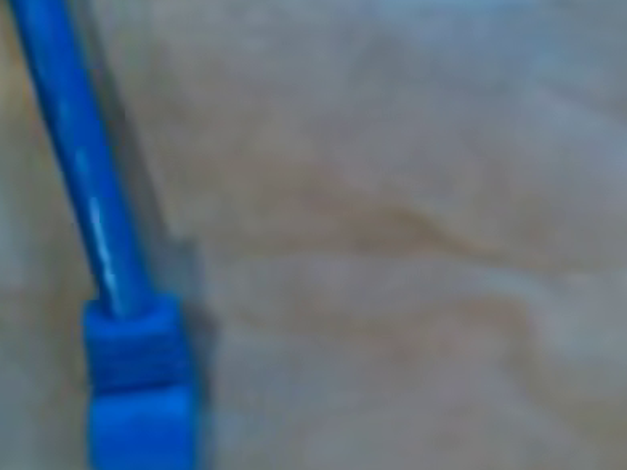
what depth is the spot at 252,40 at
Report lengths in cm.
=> 20.2 cm
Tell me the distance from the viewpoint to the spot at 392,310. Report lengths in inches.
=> 8.9 in
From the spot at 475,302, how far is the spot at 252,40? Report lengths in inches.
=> 3.0 in
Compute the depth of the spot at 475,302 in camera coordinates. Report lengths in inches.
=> 8.7 in
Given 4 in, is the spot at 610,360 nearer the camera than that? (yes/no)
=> no
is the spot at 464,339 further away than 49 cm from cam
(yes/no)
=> no
